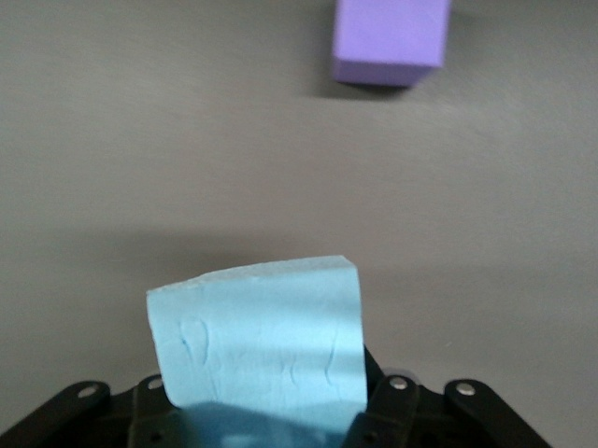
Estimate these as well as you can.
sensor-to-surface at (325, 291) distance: 105 millimeters
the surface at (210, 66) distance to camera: 273 millimeters
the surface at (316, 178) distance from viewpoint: 285 millimeters
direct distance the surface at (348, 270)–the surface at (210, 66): 229 millimeters
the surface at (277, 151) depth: 282 millimeters
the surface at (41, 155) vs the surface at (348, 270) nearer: The surface at (348, 270)
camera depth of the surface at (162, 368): 105 millimeters
